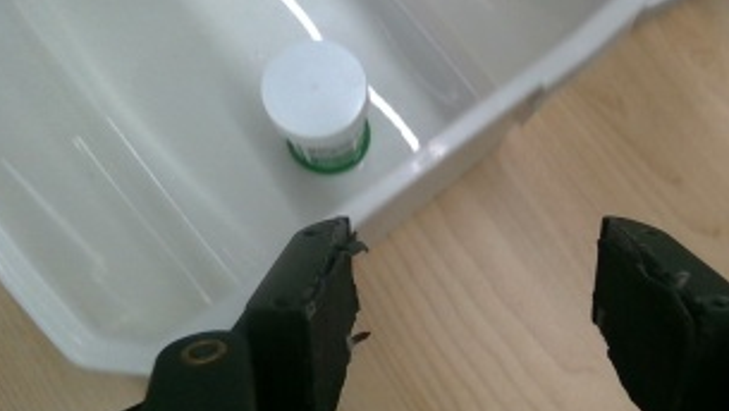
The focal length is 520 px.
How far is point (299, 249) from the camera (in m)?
0.088
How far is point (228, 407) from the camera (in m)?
0.058
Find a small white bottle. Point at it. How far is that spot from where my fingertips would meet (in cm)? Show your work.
Where the fingertips would meet: at (475, 259), depth ≈ 11.2 cm
Small white bottle: at (314, 77), depth ≈ 18.9 cm
Ahead = object depth − fingertip depth = 18.9 − 11.2 = 7.7 cm
Right of the fingertips ≈ -5.3 cm
Down from the fingertips ≈ -6.2 cm
Straight-line distance = √(ahead² + right² + down²) = √(7.7² + (-5.3)² + (-6.2)²) = 11.2 cm
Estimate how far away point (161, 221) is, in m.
0.237
